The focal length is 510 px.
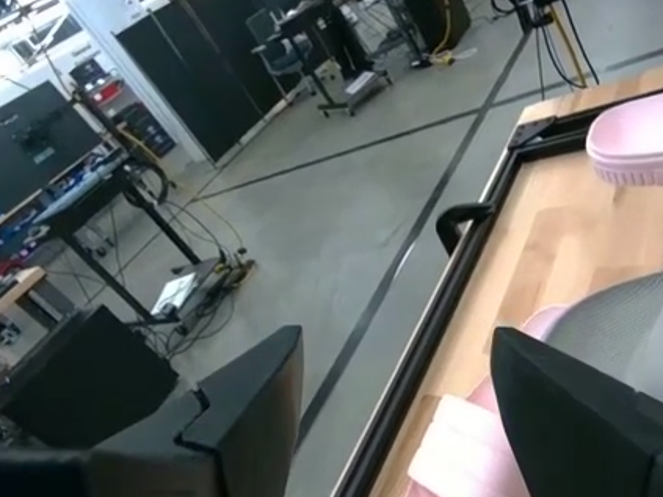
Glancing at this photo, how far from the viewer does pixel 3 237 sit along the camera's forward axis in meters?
2.943

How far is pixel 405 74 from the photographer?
4540mm

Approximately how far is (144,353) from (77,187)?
1.011 meters

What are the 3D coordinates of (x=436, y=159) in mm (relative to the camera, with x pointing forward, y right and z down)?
(2927, 610, -516)

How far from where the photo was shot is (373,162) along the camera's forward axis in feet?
11.232

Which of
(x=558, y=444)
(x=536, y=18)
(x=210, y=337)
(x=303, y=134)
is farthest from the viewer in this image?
(x=303, y=134)

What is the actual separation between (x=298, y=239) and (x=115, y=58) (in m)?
3.021

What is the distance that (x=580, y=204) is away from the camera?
58.0 centimetres

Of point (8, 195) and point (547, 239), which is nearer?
point (547, 239)

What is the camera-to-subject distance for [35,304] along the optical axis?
2.725m

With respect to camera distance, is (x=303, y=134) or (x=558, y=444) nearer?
(x=558, y=444)

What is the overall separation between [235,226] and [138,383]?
1714mm

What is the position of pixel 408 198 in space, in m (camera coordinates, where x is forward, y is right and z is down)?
(2.775, 0.423, -0.273)

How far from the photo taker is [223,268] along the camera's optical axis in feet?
10.591

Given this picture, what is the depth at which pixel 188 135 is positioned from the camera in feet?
17.019

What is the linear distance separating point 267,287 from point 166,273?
1022 mm

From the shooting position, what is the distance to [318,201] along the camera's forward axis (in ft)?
11.328

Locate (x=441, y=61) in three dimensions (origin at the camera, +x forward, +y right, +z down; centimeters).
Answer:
(412.1, 89.7, -151.8)

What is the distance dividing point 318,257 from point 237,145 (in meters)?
3.018

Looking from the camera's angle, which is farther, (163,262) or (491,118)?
(163,262)

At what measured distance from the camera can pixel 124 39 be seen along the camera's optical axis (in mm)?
4751

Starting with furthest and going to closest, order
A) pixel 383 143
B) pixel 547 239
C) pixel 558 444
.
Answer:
pixel 383 143 > pixel 547 239 > pixel 558 444

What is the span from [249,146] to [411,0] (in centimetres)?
219.4
